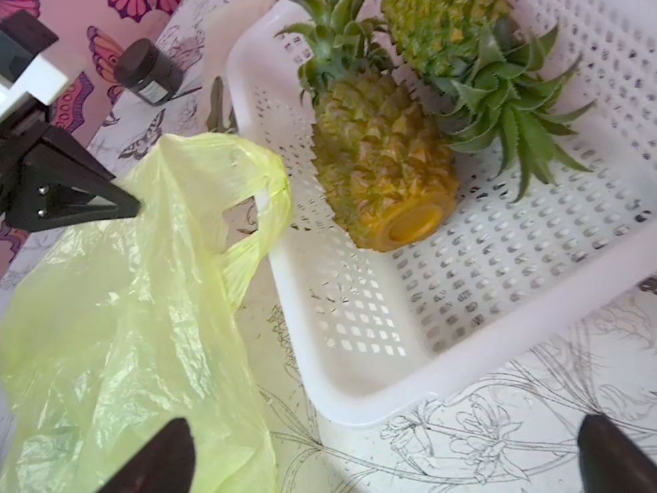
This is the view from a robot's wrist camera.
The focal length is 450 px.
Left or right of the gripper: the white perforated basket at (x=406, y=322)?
My answer: right.

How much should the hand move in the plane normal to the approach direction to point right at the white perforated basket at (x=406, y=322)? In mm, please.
You'd move 14 mm right and 146 mm down.

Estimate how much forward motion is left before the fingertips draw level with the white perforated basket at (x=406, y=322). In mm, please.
Approx. 197 mm.

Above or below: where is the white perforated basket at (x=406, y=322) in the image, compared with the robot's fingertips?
The white perforated basket at (x=406, y=322) appears above the robot's fingertips in the image.

